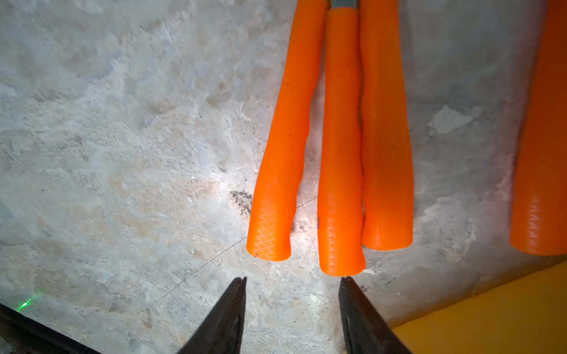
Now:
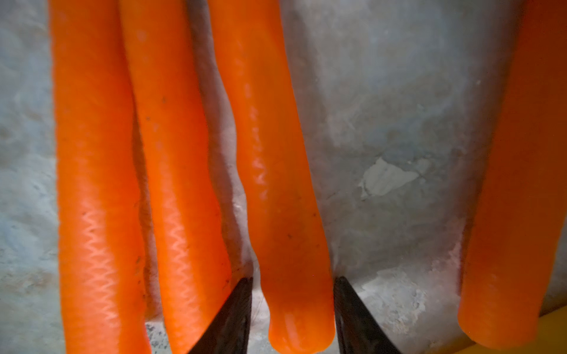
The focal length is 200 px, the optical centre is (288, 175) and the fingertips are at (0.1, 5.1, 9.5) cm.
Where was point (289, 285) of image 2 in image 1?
[389, 184]
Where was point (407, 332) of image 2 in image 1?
[459, 261]
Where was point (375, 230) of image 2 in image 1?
[438, 162]
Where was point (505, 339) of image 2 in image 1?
[546, 247]
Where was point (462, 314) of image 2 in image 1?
[511, 233]
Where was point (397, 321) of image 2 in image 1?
[451, 249]
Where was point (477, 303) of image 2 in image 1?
[524, 217]
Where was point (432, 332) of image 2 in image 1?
[482, 263]
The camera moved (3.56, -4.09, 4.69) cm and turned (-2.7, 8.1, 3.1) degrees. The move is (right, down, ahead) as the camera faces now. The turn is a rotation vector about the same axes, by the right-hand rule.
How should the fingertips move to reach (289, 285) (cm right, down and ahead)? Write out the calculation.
Match in image 1: (389, 184)
Lens distortion: small
With the camera's turn undone = (389, 184) rotated by (2.7, -8.1, -3.1) degrees = (356, 170)
Parallax in y = 170 - 285 = -115 px
Pixels from centre = 170 - 175 = -5 px
Depth = (focal length · move down - pixels from centre · move ahead) / parallax = (200 · (-4.09) - (-5) · 4.69) / (-115) = (-818 - (-23.45)) / (-115) = -794.55 / (-115) = 6.9 cm
Right of the camera ≈ 0.0 cm
Down from the camera ≈ 3.6 cm
Offset = (right, down, depth) - fingertips = (0.0, 3.6, 6.9) - (0.1, 5.1, 9.5) = (-0.1, -1.5, -2.6) cm
Would the fingertips close on that exact spot? no
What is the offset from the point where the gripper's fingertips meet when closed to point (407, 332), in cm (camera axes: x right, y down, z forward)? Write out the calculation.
Match in image 1: (459, 261)
Lens distortion: small
With the camera's turn undone = (459, 261) rotated by (2.7, -8.1, -3.1) degrees = (416, 235)
Parallax in y = 235 - 332 = -97 px
Pixels from centre = 235 - 175 = 60 px
Depth = (focal length · move down - pixels from centre · move ahead) / parallax = (200 · (-4.09) - 60 · 4.69) / (-97) = (-818 - 281.4) / (-97) = -1099.4 / (-97) = 11.3 cm
Right of the camera ≈ 6.8 cm
Down from the camera ≈ 8.4 cm
Offset = (right, down, depth) - fingertips = (6.8, 8.4, 11.3) - (0.1, 5.1, 9.5) = (6.7, 3.3, 1.8) cm
Would the fingertips close on that exact spot? no
